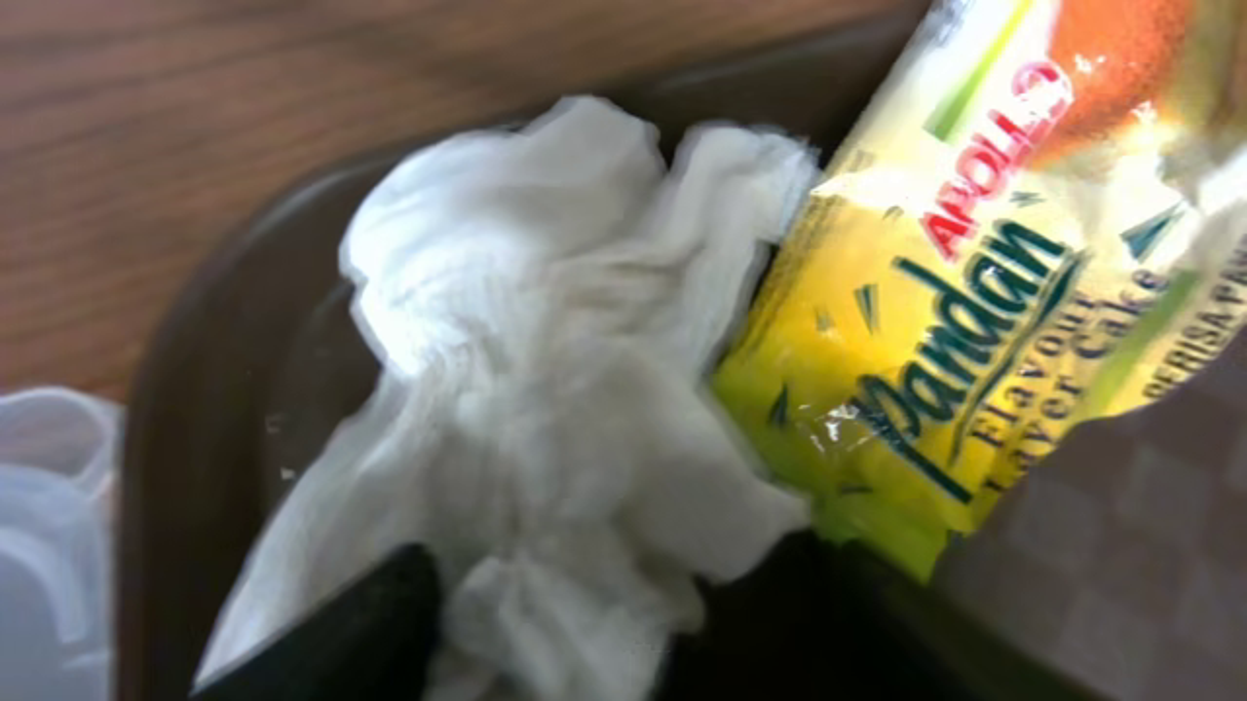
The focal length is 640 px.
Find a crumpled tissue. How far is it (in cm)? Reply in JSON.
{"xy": [567, 390], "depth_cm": 8.5}
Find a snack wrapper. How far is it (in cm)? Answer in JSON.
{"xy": [975, 293], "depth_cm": 9.3}
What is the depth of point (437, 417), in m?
0.086
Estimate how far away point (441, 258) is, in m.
0.092
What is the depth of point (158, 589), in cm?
10.5
